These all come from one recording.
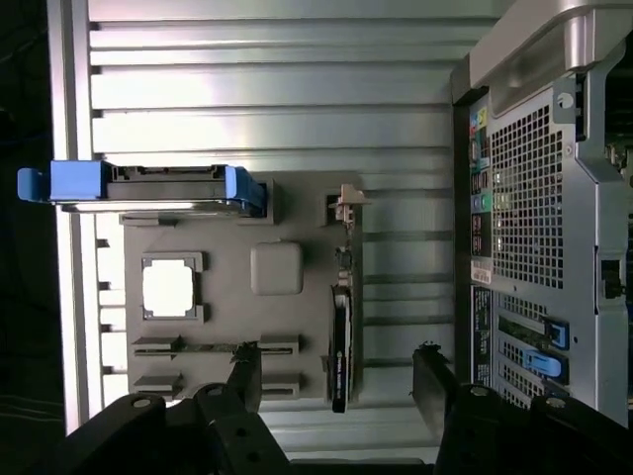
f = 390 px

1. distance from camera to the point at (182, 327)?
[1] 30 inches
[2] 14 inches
[2] 14 inches
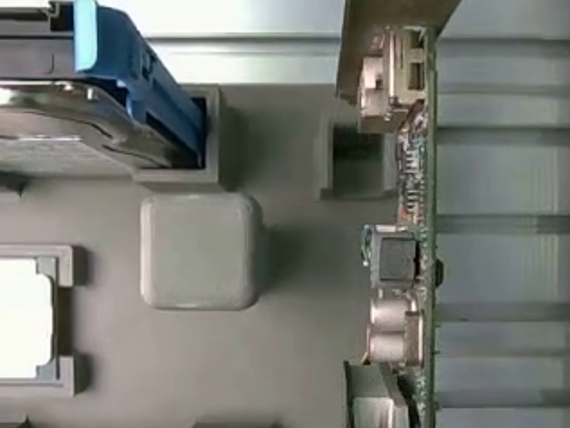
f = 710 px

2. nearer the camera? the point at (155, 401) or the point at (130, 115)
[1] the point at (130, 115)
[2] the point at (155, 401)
[1] the point at (130, 115)
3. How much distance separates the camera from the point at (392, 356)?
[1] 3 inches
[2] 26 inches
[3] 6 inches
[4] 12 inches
[3] 6 inches
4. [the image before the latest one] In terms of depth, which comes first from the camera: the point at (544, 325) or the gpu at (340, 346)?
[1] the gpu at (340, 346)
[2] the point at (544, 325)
[2] the point at (544, 325)
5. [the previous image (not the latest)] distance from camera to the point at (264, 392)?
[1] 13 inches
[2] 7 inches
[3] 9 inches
[1] 13 inches
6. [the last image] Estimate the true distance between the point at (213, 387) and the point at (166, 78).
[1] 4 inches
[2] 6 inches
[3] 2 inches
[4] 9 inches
[2] 6 inches
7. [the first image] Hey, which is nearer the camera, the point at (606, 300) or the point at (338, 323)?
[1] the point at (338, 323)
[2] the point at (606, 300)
[2] the point at (606, 300)
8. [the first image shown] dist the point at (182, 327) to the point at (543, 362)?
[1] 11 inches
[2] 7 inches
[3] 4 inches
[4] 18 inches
[1] 11 inches
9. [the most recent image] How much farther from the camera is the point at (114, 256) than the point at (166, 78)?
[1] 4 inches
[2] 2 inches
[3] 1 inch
[1] 4 inches
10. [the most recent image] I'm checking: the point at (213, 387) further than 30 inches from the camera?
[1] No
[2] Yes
[1] No
